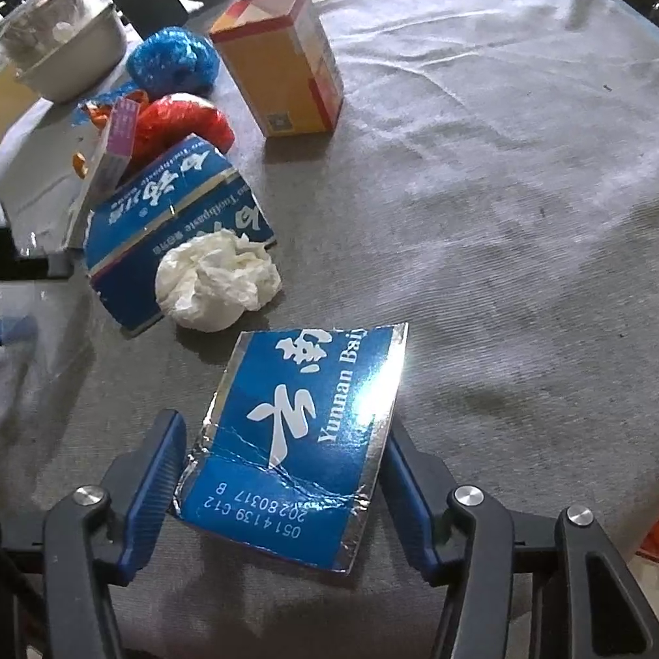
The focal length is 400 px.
need width of the white tissue at (218,277)
(A) 10.5 cm (B) 5.1 cm
Answer:
B
hey which is further back, the orange box at (272,42) or the white tissue at (218,277)
(A) the white tissue (B) the orange box
Answer:
B
